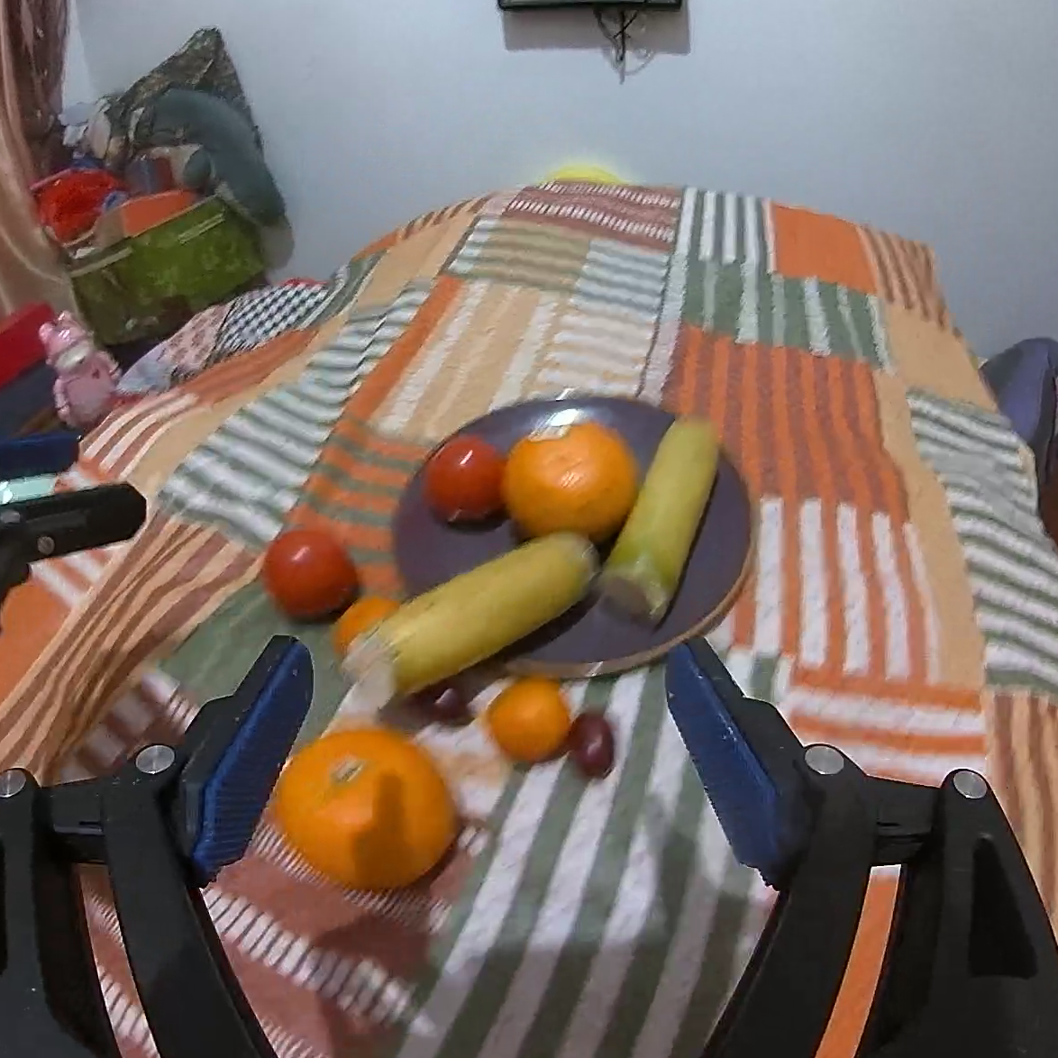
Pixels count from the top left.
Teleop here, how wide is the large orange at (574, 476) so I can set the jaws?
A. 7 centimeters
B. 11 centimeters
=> A.
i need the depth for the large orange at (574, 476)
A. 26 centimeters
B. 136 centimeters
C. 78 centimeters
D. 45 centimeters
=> A.
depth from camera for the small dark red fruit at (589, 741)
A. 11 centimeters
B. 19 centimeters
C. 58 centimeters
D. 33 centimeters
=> B.
